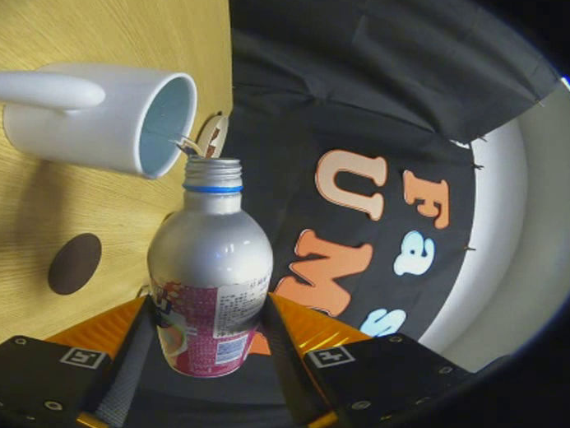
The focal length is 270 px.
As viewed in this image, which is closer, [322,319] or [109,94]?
[109,94]

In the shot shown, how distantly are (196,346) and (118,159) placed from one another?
0.368 feet

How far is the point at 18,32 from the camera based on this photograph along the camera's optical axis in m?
0.04

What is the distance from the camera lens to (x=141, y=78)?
0.255 ft

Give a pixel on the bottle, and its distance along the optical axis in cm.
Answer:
(210, 267), 10.3 cm

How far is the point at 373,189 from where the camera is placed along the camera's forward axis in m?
0.77

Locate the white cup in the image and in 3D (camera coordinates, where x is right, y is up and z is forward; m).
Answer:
[104, 118], at (-0.063, 0.040, 0.073)

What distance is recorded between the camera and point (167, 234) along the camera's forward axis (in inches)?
4.21

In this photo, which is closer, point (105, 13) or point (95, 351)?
point (95, 351)

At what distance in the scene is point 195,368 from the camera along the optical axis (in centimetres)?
12.4

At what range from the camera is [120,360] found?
2.73 inches

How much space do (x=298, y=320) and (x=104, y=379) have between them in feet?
0.29

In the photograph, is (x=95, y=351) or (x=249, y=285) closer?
(x=95, y=351)

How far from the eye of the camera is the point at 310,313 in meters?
0.13

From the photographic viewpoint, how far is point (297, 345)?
0.10 metres

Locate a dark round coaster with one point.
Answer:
[75,263]

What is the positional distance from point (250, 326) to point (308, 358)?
56 millimetres

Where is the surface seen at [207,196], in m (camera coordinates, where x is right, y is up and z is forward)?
(-0.032, 0.008, 0.107)

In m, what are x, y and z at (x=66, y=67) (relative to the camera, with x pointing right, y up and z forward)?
(-0.096, 0.082, 0.073)
